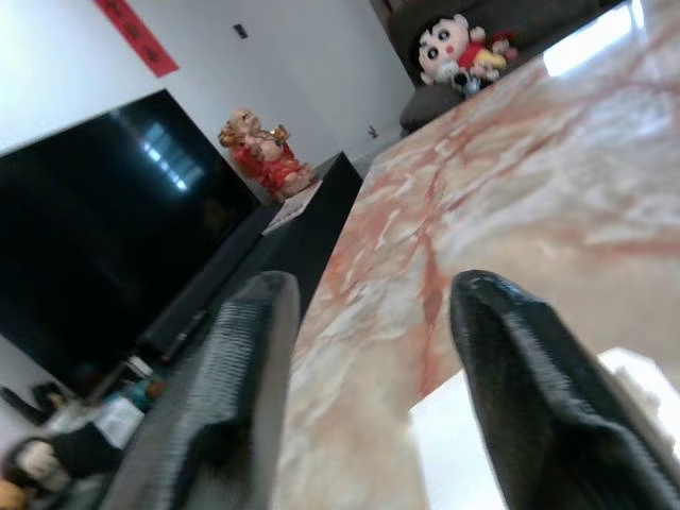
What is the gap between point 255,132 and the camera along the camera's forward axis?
1.646 meters

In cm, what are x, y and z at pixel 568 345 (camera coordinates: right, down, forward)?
(3.5, 1.4, 6.5)

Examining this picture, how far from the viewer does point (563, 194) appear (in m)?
0.323

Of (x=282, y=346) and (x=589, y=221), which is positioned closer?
(x=282, y=346)

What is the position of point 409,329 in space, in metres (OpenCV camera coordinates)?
(0.050, 0.056, 0.317)

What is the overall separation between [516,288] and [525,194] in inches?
11.94

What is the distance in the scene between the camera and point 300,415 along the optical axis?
1.052 feet

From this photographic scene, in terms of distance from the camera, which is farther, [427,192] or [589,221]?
[427,192]

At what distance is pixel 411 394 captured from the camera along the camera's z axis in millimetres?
262

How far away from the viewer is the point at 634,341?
0.640 ft

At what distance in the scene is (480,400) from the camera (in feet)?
0.274

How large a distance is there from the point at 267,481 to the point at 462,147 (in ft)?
1.727

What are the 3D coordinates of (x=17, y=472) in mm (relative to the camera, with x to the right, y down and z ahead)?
(-634, 428, 837)

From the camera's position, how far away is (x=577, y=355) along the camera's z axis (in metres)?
0.063

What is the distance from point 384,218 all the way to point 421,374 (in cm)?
28.2

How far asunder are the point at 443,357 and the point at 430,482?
0.275 feet

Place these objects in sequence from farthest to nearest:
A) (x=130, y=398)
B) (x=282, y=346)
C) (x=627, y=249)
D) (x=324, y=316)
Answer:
(x=130, y=398), (x=324, y=316), (x=627, y=249), (x=282, y=346)

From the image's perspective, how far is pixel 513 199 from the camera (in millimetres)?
363

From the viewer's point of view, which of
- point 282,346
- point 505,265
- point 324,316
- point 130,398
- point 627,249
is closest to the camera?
point 282,346

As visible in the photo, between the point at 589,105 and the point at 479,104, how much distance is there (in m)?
0.237

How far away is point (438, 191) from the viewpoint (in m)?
0.479

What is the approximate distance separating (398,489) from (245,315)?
18.3 cm
